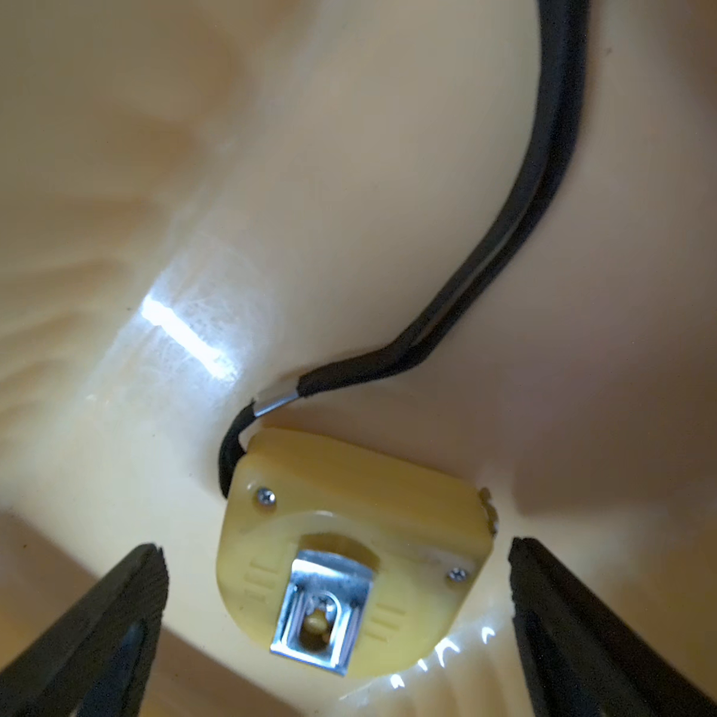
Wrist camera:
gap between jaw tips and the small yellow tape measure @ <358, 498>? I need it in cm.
2.1 centimeters.

